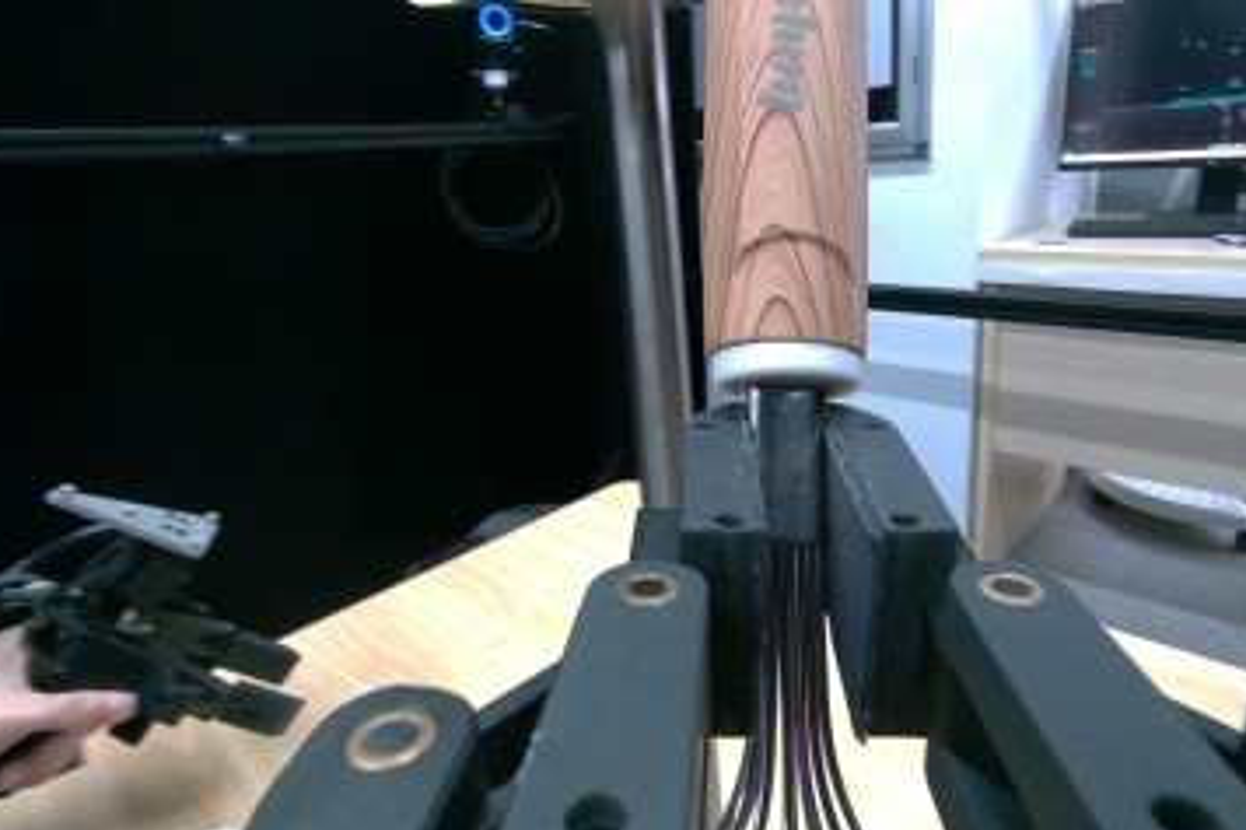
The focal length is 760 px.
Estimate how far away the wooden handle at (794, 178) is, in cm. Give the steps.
Real span: about 2.9 cm
Opposite edges: (705, 178), (866, 178)
Span in the image = 866 - 705 = 161 px
Distance from the camera = focal length * real span / span in the image = 760 * 2.9 / 161 = 13.7 cm
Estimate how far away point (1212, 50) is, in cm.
146.1
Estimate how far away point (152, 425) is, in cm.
127.1
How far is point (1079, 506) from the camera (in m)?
2.008
